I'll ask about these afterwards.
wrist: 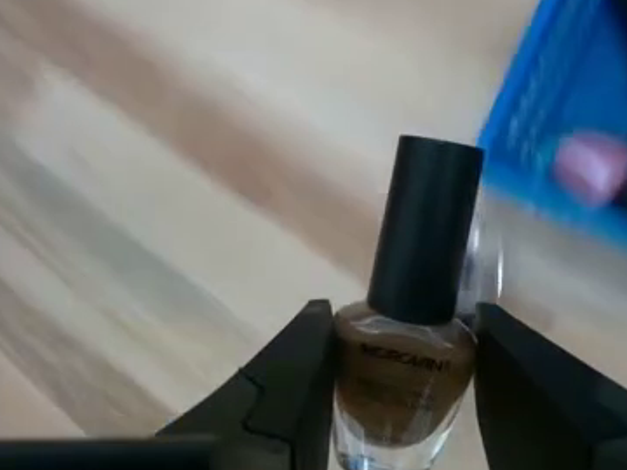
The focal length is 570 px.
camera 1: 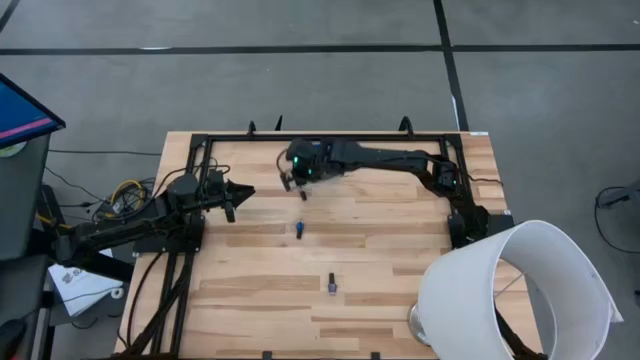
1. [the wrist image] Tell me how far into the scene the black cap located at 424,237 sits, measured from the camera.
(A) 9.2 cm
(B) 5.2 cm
(A) 9.2 cm
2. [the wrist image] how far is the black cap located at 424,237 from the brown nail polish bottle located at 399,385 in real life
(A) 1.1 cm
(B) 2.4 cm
(B) 2.4 cm
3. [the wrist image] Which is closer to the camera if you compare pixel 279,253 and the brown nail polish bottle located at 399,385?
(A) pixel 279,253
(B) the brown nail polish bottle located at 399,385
(B) the brown nail polish bottle located at 399,385
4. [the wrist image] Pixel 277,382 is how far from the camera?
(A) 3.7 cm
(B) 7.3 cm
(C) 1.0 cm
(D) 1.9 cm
(B) 7.3 cm
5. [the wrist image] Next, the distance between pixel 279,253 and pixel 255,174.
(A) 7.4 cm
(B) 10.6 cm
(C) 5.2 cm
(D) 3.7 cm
(D) 3.7 cm
